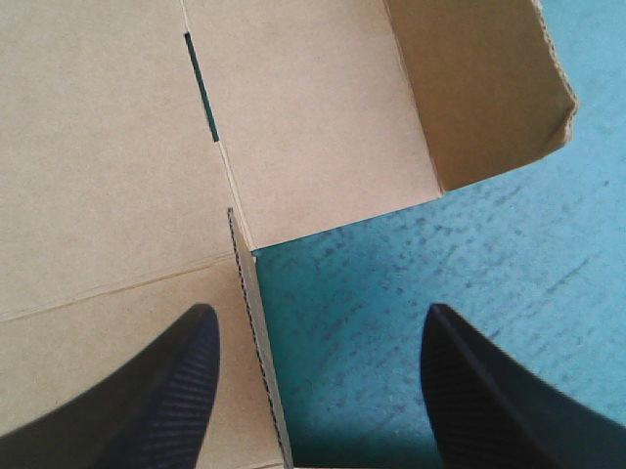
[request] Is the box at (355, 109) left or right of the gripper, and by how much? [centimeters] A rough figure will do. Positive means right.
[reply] 2
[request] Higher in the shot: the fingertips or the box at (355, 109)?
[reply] the box at (355, 109)
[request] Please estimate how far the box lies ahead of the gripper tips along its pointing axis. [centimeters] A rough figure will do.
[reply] 15
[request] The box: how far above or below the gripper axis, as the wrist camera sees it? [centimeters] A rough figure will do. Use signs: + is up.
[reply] 3
